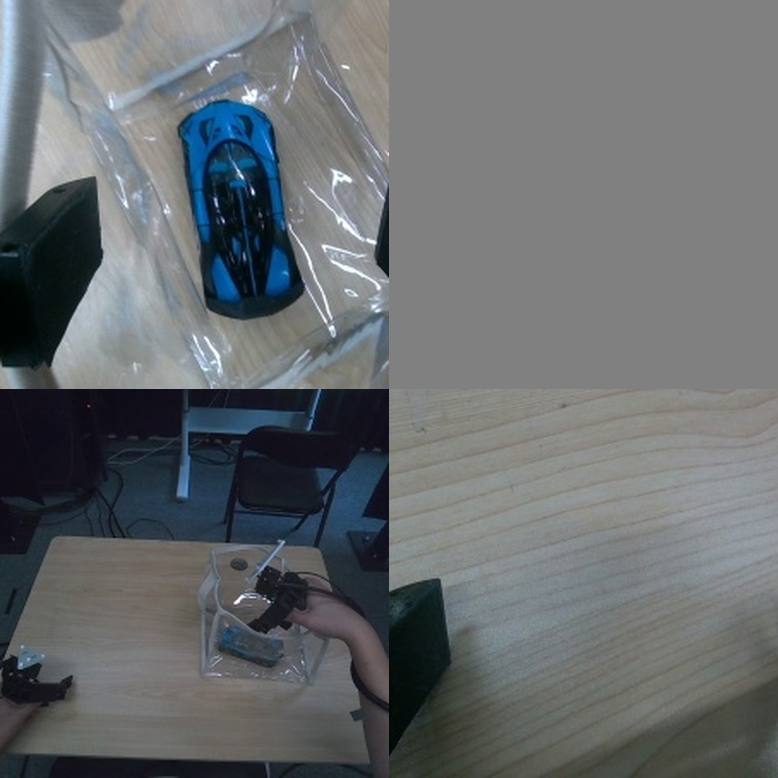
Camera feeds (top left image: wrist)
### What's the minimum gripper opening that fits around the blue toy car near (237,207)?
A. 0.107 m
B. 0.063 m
B

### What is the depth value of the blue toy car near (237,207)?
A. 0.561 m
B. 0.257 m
B

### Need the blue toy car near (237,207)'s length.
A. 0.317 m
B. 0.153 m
B

